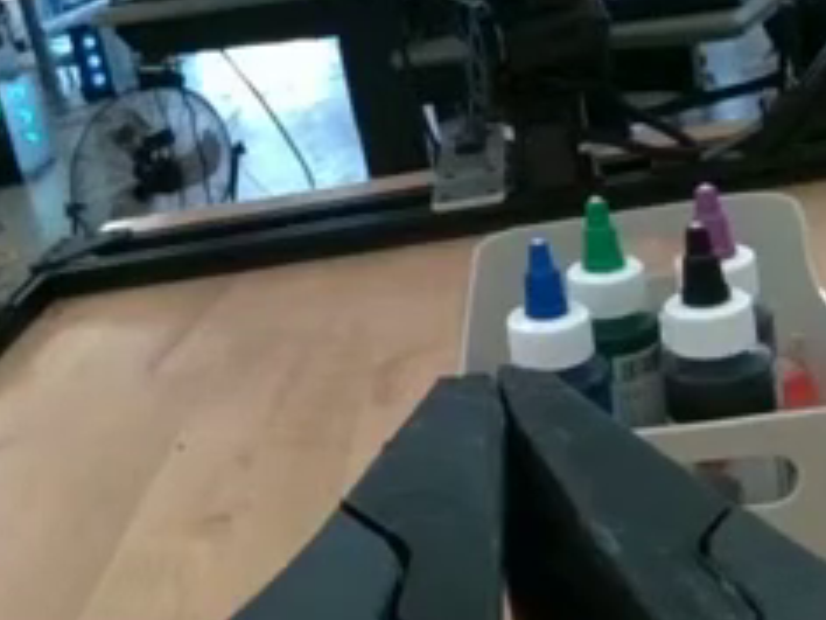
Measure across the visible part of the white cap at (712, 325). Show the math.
Physical size ≈ 3.1 cm
Edges: (661, 332), (755, 320)
Apparent size = √((755 - 661)² + (332 - 320)²) = 95 px
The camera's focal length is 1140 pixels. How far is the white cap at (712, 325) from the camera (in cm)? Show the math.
Distance = focal length · physical size / apparent size = 1140 · 3.1 / 95 = 37.2 cm
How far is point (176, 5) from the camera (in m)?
1.310
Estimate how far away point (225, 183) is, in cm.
350.0
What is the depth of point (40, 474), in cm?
55.6
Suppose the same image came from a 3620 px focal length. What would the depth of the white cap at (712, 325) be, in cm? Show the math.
Distance = focal length · physical size / apparent size = 3620 · 3.1 / 95 = 118.1 cm
